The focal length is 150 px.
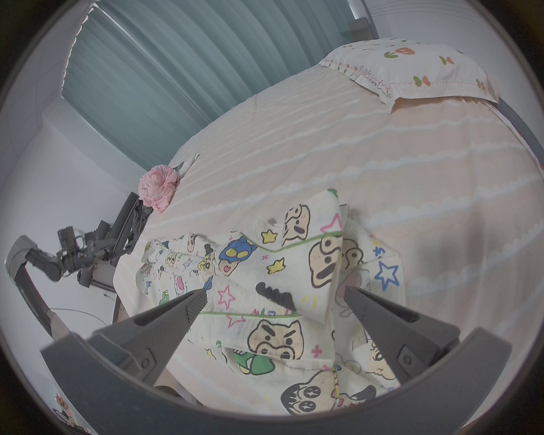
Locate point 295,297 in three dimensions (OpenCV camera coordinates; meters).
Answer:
(0.018, 0.059, 0.101)

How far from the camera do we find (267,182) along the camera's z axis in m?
0.265

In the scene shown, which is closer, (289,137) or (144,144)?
(289,137)

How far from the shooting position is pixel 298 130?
30.7 cm

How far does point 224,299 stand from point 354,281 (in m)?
0.141

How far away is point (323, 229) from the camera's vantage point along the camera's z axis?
113mm

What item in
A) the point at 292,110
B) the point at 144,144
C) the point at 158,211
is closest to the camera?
the point at 292,110

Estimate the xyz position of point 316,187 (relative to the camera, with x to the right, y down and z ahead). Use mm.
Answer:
(65, -44, 203)

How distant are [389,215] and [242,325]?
187mm

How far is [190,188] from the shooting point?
0.471m

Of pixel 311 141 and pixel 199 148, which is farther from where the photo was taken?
pixel 199 148

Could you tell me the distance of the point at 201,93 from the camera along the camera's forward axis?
1.083 metres

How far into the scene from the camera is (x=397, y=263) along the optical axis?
111mm

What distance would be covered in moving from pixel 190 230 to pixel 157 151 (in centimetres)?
223.3

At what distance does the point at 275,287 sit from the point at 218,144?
638mm

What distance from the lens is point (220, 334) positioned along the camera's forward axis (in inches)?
4.45

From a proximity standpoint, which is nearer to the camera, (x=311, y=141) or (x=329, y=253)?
(x=329, y=253)

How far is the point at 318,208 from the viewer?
0.405 feet

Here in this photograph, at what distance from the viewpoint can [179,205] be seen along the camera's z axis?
1.492 ft

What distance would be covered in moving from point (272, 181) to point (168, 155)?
2.296m

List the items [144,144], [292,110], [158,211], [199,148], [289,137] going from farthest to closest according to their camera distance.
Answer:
[144,144]
[199,148]
[158,211]
[292,110]
[289,137]

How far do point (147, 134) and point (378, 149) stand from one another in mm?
2435

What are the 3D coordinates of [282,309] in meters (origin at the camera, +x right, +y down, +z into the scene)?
(0.010, 0.086, 0.125)
